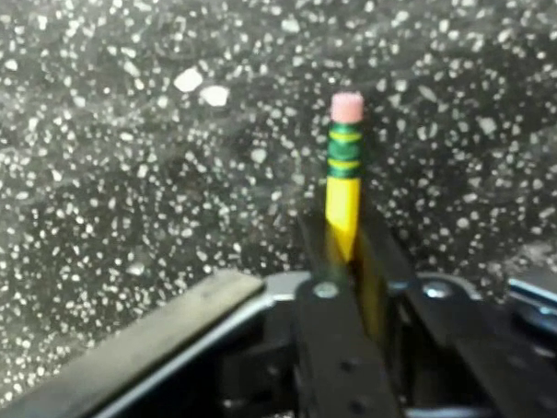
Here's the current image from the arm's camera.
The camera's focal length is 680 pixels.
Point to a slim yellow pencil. x=343, y=202
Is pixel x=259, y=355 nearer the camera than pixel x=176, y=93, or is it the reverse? pixel x=259, y=355
